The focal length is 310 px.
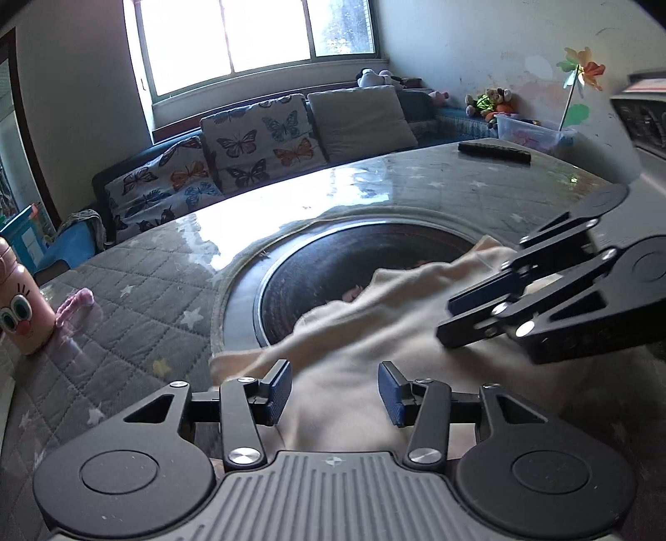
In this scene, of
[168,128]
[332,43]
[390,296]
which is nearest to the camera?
[390,296]

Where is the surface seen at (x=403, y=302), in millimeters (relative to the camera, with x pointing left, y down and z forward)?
(-51, 7, 226)

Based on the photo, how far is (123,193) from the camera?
1314mm

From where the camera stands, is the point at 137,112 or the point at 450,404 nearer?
the point at 450,404

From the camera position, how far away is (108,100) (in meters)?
1.17

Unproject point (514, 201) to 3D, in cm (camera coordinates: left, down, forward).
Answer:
(-25.6, -13.1, 37.5)

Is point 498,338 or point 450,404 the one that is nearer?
point 450,404

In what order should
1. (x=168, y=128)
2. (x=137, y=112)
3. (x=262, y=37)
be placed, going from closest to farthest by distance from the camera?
(x=137, y=112) → (x=168, y=128) → (x=262, y=37)

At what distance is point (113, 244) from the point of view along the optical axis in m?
1.26

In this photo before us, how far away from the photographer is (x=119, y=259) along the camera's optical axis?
15.78 inches

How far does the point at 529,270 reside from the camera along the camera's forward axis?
0.15m

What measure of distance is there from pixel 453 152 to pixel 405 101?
1598mm

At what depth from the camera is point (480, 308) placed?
152 mm

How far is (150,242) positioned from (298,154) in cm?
136.8

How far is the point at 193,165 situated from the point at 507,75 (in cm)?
195.3

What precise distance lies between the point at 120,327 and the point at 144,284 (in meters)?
0.07

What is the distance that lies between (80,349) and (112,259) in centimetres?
21.1

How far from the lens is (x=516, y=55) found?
3.930 feet

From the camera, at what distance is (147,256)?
1.271ft

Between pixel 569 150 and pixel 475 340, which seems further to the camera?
pixel 569 150

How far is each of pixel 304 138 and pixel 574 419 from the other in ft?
5.84

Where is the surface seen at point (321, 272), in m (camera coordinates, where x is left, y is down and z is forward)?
(0.013, -0.019, 0.301)

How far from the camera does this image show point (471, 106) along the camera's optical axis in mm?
1588
